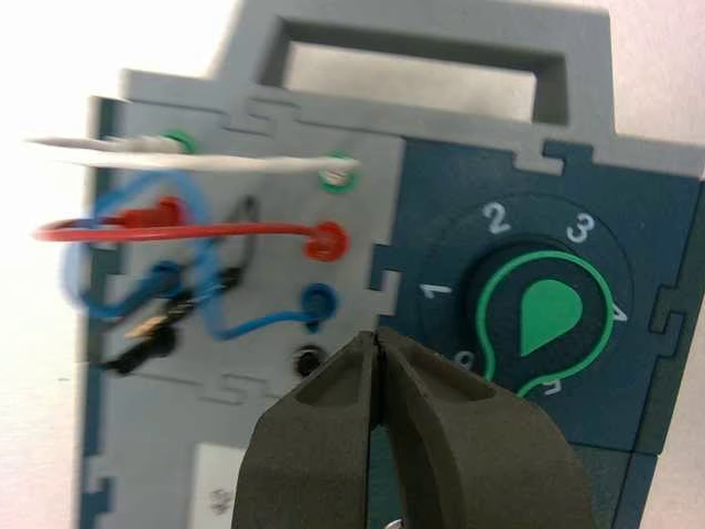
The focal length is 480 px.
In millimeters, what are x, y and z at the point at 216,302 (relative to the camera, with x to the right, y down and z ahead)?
(-49, 14, 172)

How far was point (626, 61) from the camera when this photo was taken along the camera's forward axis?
23.5 cm

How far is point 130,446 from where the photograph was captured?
7.23 inches

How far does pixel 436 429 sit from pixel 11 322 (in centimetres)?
28.5

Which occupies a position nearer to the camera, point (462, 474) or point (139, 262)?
point (462, 474)

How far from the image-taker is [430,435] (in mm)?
84

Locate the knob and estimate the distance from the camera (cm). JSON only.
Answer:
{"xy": [541, 314], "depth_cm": 14.7}

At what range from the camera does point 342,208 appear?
6.52 inches

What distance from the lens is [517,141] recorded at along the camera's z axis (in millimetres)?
160

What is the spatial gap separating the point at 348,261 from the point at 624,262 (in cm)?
9.4

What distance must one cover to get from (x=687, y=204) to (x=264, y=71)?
14.9 centimetres

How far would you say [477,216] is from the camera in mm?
164

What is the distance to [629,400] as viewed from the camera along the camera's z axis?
0.562 ft

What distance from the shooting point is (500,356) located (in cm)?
15.2

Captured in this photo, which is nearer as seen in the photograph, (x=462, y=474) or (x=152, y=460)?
(x=462, y=474)

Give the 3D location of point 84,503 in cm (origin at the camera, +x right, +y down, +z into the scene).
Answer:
(-10.8, 9.7, 18.8)

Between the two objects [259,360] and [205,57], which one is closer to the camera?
[259,360]

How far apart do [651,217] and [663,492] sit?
19.6 centimetres
